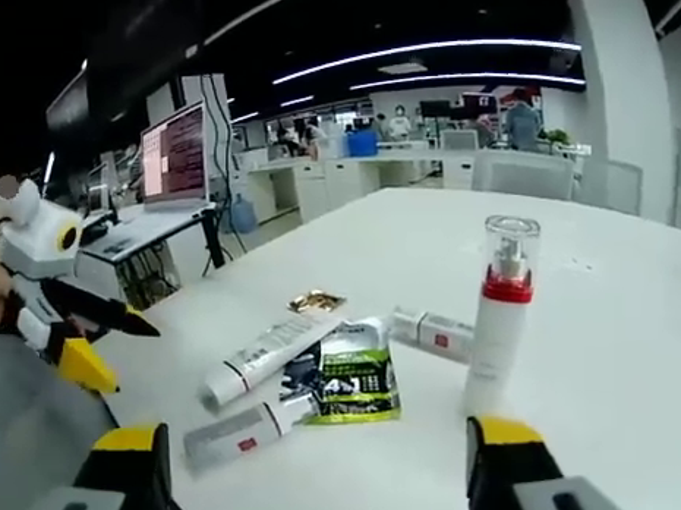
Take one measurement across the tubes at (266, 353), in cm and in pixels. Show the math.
Physical size: about 4.0 cm
Endpoints: (257, 341), (279, 370)
Apparent size = sqrt((279 - 257)^2 + (370 - 341)^2) = 36 px
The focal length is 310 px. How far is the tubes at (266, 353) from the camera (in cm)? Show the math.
Distance from the camera = focal length * physical size / apparent size = 310 * 4.0 / 36 = 34.4 cm
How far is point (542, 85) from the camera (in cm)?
358.2
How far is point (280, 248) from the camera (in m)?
0.705
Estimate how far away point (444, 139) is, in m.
2.827
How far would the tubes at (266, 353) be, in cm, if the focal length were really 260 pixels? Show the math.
Distance from the camera = focal length * physical size / apparent size = 260 * 4.0 / 36 = 28.9 cm
